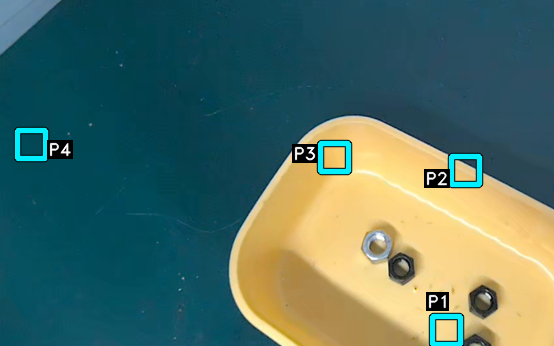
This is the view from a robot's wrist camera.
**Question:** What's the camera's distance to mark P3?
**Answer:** 36.9 centimeters

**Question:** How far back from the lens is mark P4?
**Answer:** 50.8 centimeters

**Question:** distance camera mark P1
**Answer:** 31.8 centimeters

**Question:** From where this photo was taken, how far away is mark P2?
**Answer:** 29.9 centimeters

